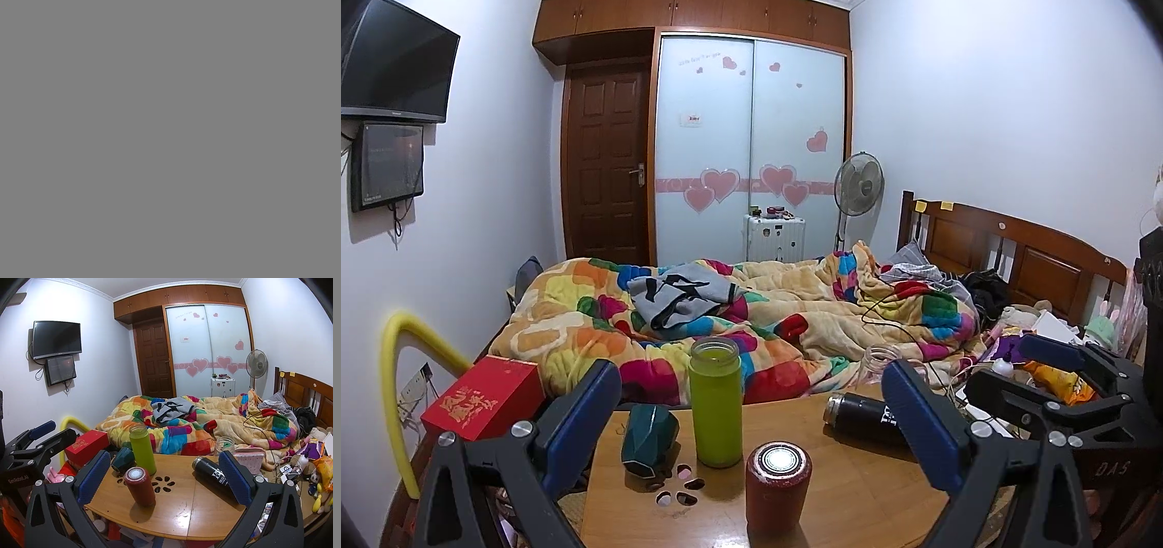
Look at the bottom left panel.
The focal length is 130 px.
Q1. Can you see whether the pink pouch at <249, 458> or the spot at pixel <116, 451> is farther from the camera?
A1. The spot at pixel <116, 451>.

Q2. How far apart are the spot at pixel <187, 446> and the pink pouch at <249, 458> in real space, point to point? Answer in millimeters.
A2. 341 mm.

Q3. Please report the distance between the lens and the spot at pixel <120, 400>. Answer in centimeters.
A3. 234.2 cm.

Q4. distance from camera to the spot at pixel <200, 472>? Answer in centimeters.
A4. 36.6 cm.

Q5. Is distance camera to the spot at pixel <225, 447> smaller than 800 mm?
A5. Yes.

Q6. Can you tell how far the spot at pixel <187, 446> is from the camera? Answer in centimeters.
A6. 67.5 cm.

